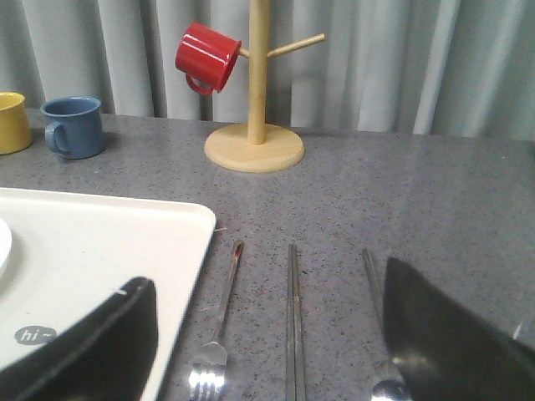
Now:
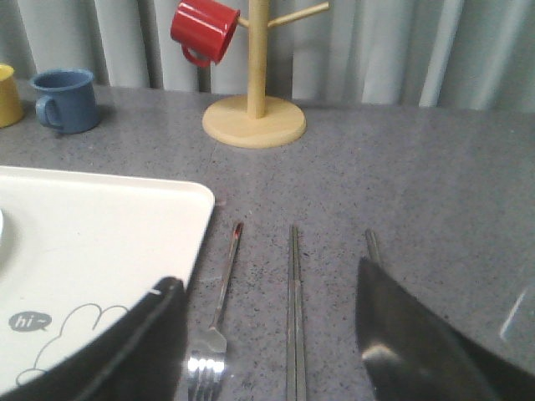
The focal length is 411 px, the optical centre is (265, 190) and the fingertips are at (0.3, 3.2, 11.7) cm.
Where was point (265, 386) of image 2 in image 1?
[265, 397]
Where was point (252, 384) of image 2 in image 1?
[253, 396]
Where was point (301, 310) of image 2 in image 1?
[300, 325]
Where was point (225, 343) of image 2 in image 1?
[225, 356]
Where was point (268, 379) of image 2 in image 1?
[268, 391]
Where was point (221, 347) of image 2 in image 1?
[221, 360]
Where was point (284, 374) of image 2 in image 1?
[284, 386]
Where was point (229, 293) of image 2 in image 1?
[230, 309]
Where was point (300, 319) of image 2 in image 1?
[299, 333]
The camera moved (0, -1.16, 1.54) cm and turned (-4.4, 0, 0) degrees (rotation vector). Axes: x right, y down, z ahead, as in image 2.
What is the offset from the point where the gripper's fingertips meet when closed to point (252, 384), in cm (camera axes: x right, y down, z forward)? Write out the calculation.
In image 1: (253, 396)
Lens distortion: small
Corrected for the turn = (253, 396) rotated by (4.4, 0, 0) degrees = (253, 358)
Shift in y = 358 − 384 = -26 px
Pixels from centre = 358 − 190 = 168 px
Depth = (focal length × move down − pixels from centre × move ahead) / shift = (411 × (-1.16) − 168 × 1.54) / (-26) = (-476.76 − 258.72) / (-26) = -735.48 / (-26) = 28.3 cm
Right of the camera ≈ -0.8 cm
Down from the camera ≈ 13.2 cm
From the fingertips = (right, down, depth) − fingertips = (-0.8, 13.2, 28.3) − (0.3, 3.2, 11.7) = (-1.1, 10.0, 16.6) cm
Between the fingers? no
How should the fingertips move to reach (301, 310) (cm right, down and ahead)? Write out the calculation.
In image 1: (300, 325)
Lens distortion: small
Corrected for the turn = (300, 325) rotated by (4.4, 0, 0) degrees = (299, 291)
Shift in y = 291 − 310 = -19 px
Pixels from centre = 291 − 190 = 101 px
Depth = (focal length × move down − pixels from centre × move ahead) / shift = (411 × (-1.16) − 101 × 1.54) / (-19) = (-476.76 − 155.54) / (-19) = -632.3 / (-19) = 33.3 cm
Right of the camera = (x − centre x) × depth / focal length = (301 − 265) × 33.3 / 411 = 2.9 cm
Down from the camera = (y − centre y) × depth / focal length = (310 − 190) × 33.3 / 411 = 9.7 cm
From the fingertips = (right, down, depth) − fingertips = (2.9, 9.7, 33.3) − (0.3, 3.2, 11.7) = (2.6, 6.5, 21.6) cm
Between the fingers? no
